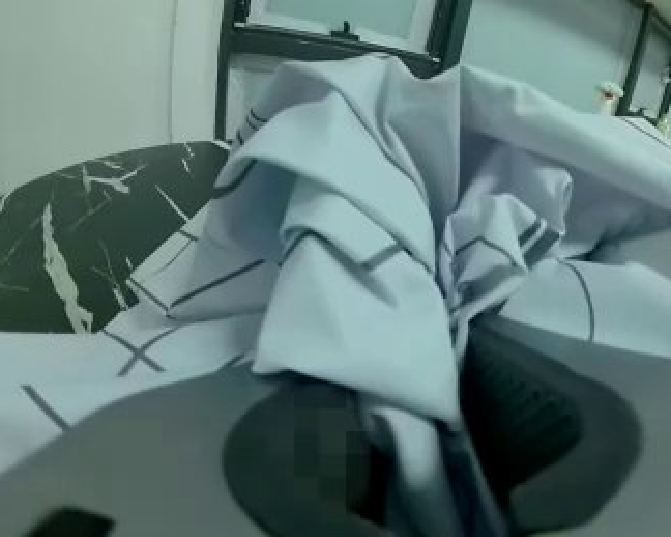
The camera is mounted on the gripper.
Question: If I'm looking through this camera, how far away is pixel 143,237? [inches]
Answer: 12.6 inches

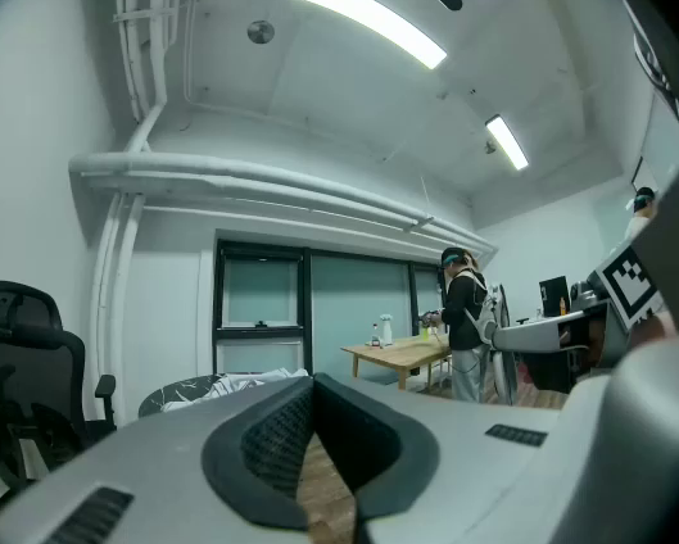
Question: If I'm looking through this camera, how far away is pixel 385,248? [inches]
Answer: 91.3 inches

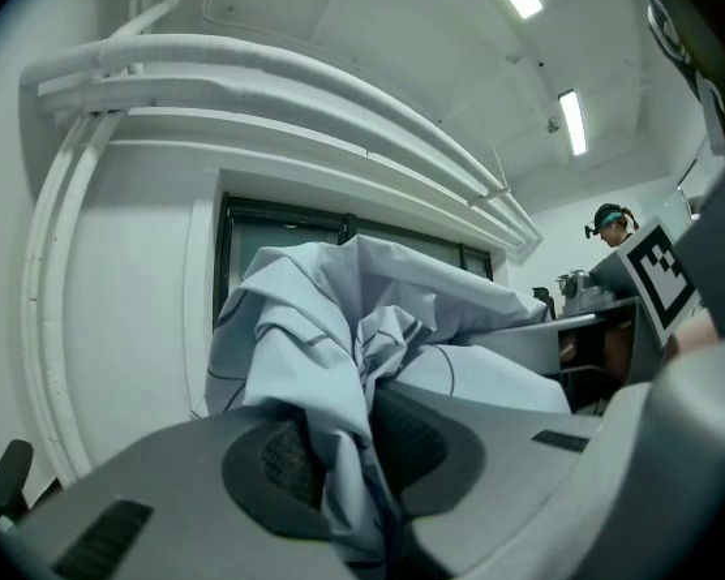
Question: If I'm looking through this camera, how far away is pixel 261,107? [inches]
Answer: 23.7 inches

